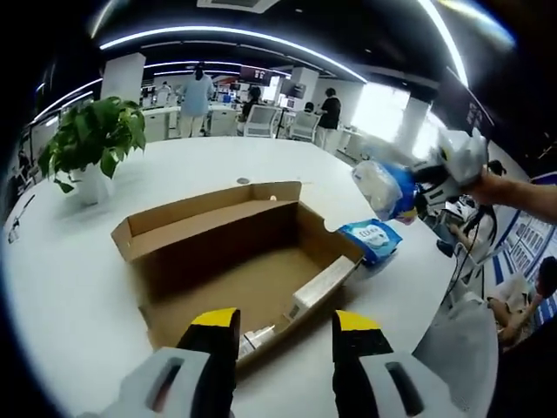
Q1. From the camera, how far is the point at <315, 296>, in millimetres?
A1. 210

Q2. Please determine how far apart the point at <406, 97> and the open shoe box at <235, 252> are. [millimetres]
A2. 5061

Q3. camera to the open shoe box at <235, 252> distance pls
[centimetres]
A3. 28.6

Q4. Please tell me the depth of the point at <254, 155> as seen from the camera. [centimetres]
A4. 73.1

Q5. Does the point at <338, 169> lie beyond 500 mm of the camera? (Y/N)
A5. Y

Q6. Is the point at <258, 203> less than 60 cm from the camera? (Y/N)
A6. Y

